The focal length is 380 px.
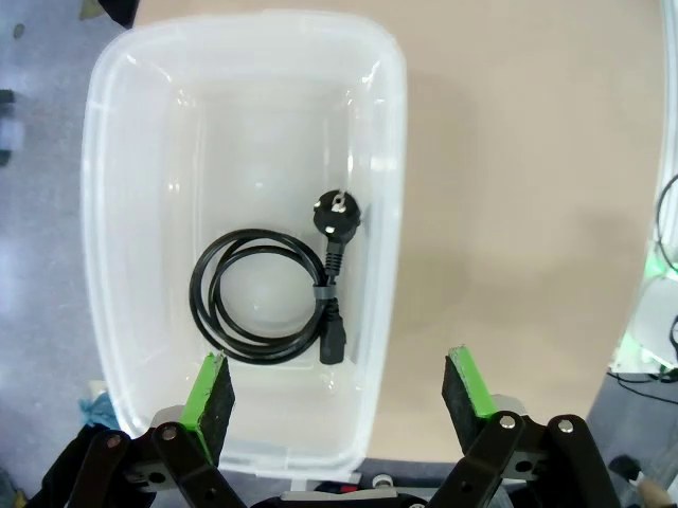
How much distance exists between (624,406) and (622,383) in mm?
174

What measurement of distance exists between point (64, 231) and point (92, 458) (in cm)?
156.2

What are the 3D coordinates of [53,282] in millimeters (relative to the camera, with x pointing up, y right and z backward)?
(-84, -1187, -1300)

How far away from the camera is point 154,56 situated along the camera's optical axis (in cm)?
21.9

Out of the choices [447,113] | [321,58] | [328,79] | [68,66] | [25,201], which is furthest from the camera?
[25,201]

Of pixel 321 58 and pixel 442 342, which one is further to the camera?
pixel 442 342

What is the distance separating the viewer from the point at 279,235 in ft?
1.046

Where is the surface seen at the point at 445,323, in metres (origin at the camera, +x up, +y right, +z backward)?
(-0.061, 0.108, -0.371)

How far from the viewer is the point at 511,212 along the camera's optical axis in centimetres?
34.4

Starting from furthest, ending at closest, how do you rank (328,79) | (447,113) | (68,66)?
(68,66) → (447,113) → (328,79)

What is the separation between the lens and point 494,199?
0.342 m

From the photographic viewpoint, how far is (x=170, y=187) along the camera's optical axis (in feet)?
1.033

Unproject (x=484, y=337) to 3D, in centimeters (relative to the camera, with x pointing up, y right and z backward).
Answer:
(-7.8, 15.3, -37.5)

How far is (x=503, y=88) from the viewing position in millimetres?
315

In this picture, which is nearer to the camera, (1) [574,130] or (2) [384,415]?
(1) [574,130]

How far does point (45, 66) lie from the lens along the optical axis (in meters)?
1.085

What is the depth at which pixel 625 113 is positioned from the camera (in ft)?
1.039

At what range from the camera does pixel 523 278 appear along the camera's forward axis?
36.1 centimetres

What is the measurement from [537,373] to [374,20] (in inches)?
16.03

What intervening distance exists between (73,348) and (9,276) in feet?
1.559

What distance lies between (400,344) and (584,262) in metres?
0.220

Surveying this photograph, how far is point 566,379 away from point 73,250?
5.227 feet
